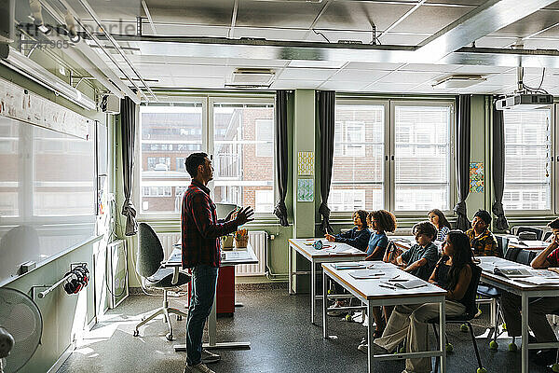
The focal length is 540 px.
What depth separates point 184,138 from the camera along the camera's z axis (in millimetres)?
7523

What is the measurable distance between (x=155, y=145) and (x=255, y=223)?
1.78 metres

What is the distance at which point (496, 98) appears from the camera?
7996 mm

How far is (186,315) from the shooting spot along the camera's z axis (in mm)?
5352

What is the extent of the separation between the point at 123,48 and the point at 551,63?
3702 mm

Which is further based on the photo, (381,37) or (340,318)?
(340,318)

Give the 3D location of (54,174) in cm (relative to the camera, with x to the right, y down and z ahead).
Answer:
(-177, -9, 423)

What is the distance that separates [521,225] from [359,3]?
5597 mm

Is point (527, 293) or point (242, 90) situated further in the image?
point (242, 90)

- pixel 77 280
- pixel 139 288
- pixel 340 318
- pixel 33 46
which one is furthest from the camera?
pixel 139 288

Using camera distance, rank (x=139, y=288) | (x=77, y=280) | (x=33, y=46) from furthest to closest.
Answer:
(x=139, y=288) → (x=77, y=280) → (x=33, y=46)

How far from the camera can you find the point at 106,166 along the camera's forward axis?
6.52m

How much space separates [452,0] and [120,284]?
17.0ft

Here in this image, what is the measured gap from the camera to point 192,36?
4.20 m

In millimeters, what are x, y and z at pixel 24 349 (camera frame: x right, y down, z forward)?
(-1361, 868, 2875)

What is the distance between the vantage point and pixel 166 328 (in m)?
5.63

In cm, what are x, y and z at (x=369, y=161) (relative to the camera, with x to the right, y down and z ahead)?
(132, -36, 789)

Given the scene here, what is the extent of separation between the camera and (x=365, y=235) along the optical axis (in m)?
6.36

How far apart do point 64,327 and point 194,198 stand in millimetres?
1725

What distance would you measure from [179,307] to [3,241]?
3495mm

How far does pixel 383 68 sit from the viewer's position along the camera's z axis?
598 centimetres

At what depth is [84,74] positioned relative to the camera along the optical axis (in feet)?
17.2

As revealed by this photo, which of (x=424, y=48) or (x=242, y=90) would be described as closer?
(x=424, y=48)
